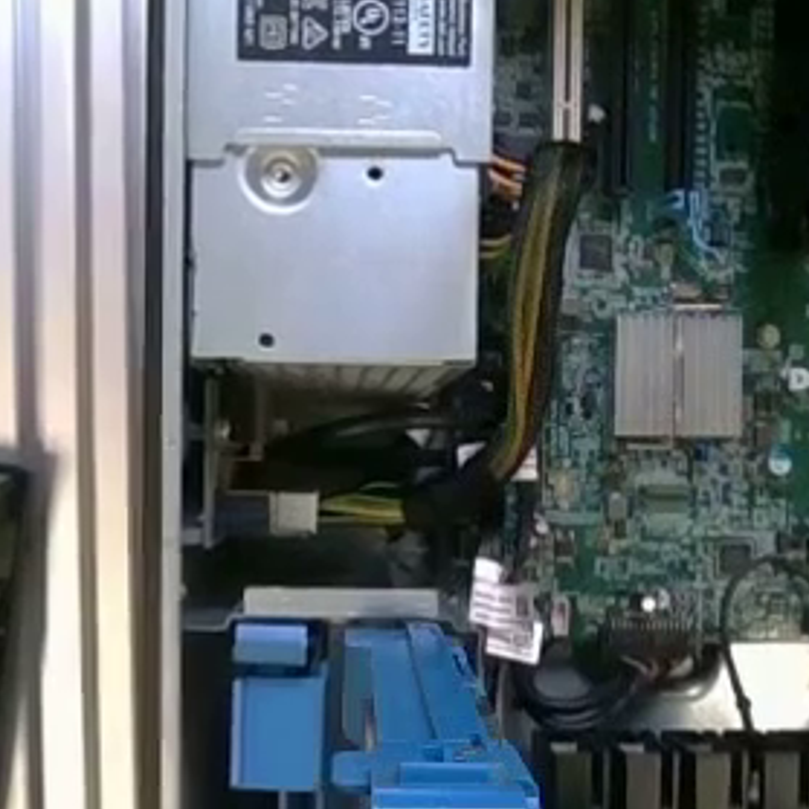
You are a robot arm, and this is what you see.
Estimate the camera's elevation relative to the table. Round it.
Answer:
It's 0.42 meters up.
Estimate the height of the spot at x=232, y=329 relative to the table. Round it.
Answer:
It's 0.17 meters up.
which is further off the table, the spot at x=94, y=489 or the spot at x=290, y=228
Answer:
The spot at x=290, y=228 is higher.
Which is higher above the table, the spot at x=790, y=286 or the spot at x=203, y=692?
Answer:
The spot at x=203, y=692 is higher.
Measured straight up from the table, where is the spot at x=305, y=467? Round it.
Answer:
It's 0.08 meters up.
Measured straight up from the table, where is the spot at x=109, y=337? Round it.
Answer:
Its height is 0.00 meters.
